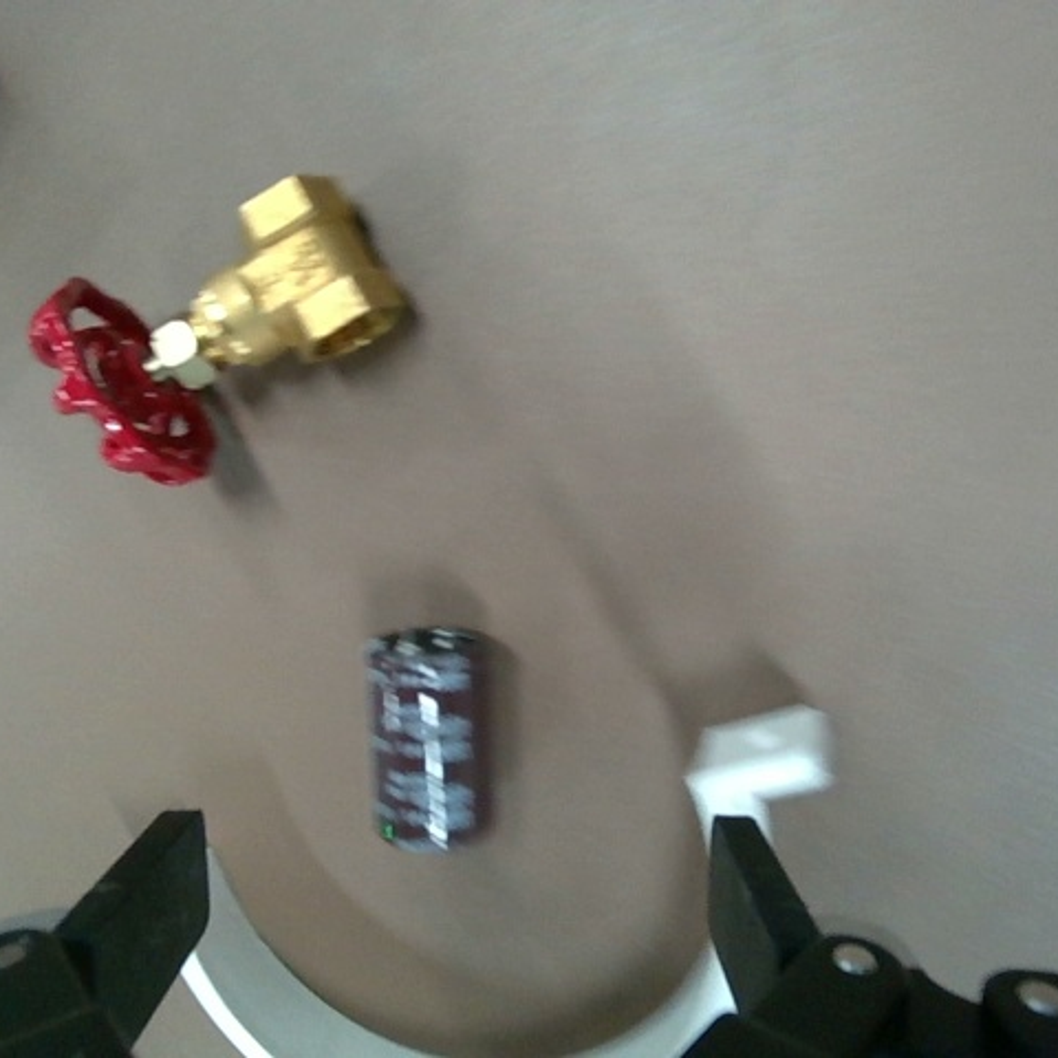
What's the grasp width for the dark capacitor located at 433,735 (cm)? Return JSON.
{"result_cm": 3}
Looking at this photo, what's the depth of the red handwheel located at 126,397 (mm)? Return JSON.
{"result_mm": 189}
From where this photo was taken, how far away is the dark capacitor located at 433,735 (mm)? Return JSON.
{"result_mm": 194}
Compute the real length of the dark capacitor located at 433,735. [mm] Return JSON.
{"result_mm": 51}
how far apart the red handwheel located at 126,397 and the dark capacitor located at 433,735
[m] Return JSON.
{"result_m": 0.10}
